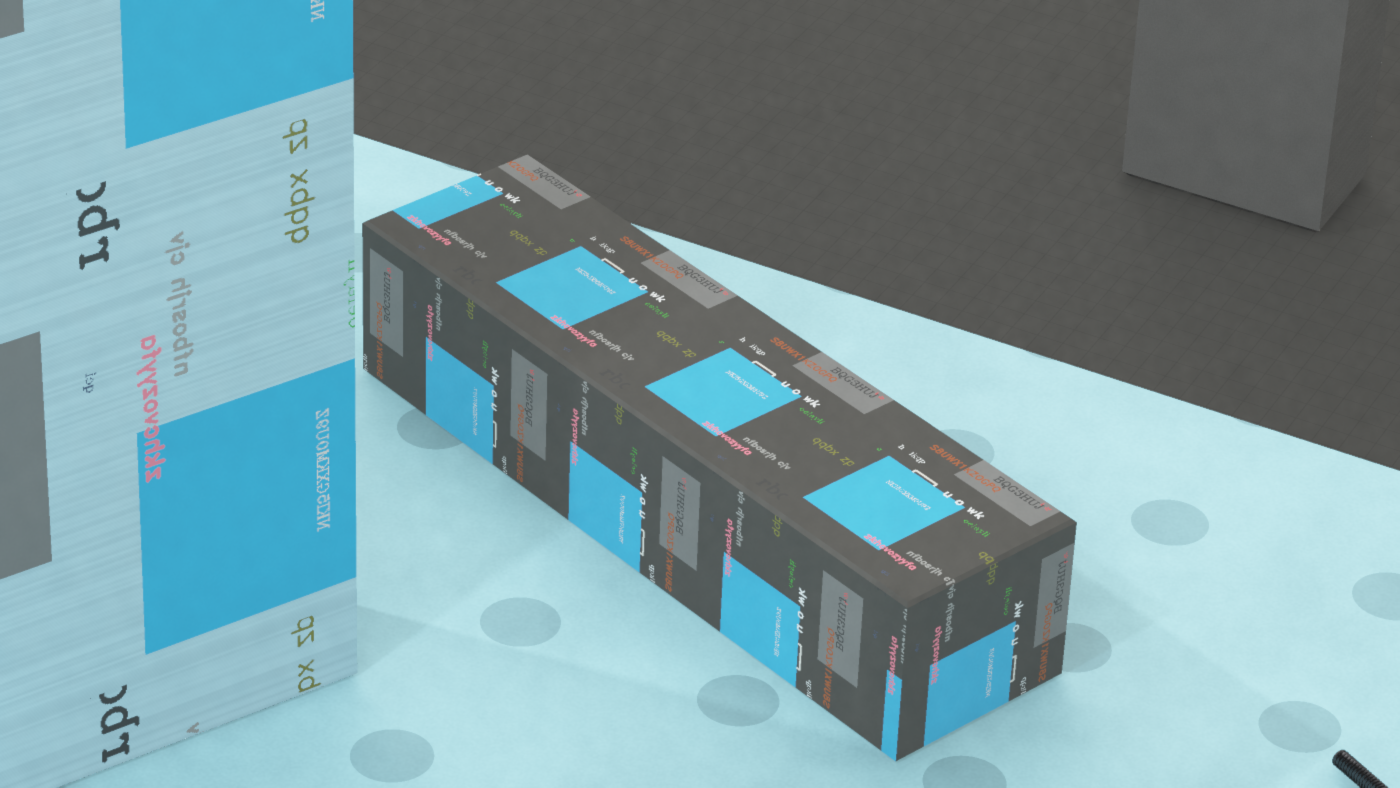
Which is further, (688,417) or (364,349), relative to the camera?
(364,349)

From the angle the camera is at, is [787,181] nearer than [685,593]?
No

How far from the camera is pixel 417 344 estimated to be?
3.434ft

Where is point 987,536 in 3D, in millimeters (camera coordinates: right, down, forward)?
(58, 29, 957)

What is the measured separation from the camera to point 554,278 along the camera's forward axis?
103.0cm

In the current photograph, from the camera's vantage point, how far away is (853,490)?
969 mm

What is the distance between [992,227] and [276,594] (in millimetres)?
1831

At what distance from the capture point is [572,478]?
40.03 inches

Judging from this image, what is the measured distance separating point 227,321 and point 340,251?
2.6cm

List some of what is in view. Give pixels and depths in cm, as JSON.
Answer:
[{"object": "box", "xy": [719, 454], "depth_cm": 97.8}]

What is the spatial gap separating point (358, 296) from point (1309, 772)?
0.26m

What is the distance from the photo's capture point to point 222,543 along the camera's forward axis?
3.075 ft

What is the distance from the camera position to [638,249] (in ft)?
3.41

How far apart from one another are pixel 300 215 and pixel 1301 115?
1.88 m

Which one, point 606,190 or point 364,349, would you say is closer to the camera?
point 364,349

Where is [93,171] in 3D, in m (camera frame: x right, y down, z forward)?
(-0.111, -0.041, 0.871)

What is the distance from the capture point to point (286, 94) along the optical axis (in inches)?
35.01

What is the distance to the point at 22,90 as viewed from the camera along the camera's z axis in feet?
2.80
